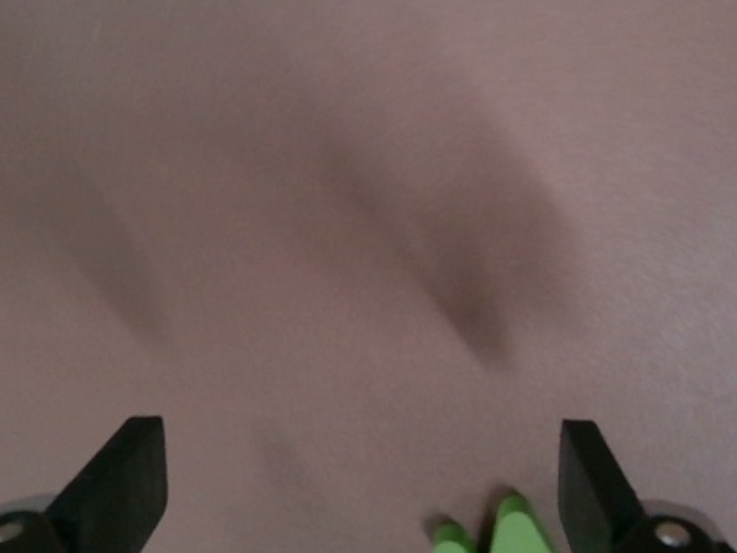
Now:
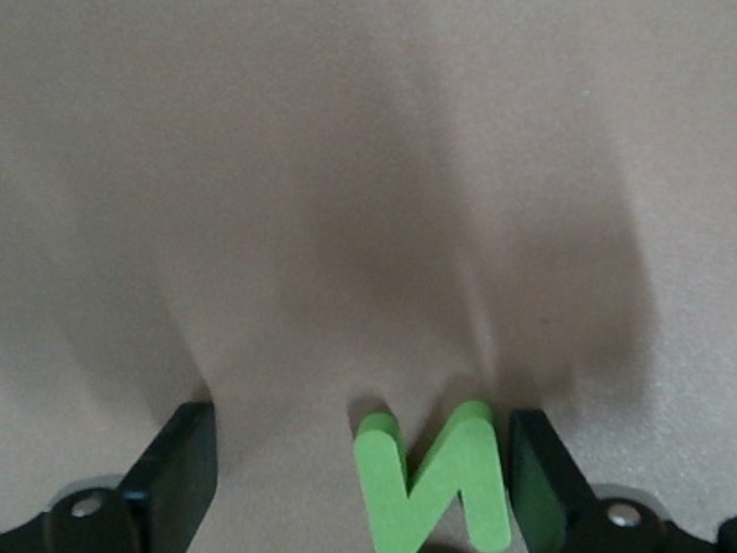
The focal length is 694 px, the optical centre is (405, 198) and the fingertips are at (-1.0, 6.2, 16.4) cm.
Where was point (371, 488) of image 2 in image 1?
out of view
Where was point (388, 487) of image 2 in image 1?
out of view
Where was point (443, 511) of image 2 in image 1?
out of view
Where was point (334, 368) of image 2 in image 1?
[397, 481]
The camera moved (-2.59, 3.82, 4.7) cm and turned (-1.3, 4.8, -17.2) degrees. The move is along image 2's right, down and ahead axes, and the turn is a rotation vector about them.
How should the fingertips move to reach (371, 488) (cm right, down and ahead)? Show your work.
Same point in image 1: out of view, so can't triangulate
Depth ≈ 14.5 cm
Right of the camera = (x − centre x) × depth ÷ focal length = (371 − 405) × 14.5 ÷ 694 = -0.7 cm
Down from the camera = (y − centre y) × depth ÷ focal length = (488 − 198) × 14.5 ÷ 694 = 6.1 cm
Offset = (right, down, depth) − fingertips = (-0.7, 6.1, 14.5) − (-1.0, 6.2, 16.4) = (0.3, -0.1, -1.9) cm
Between the fingers? yes
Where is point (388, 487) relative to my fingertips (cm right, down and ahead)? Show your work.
Same point in image 1: out of view, so can't triangulate
Depth ≈ 14.5 cm
Right of the camera = (x − centre x) × depth ÷ focal length = (388 − 405) × 14.5 ÷ 694 = -0.4 cm
Down from the camera = (y − centre y) × depth ÷ focal length = (487 − 198) × 14.5 ÷ 694 = 6.0 cm
Offset = (right, down, depth) − fingertips = (-0.4, 6.0, 14.5) − (-1.0, 6.2, 16.4) = (0.6, -0.2, -1.9) cm
Between the fingers? yes
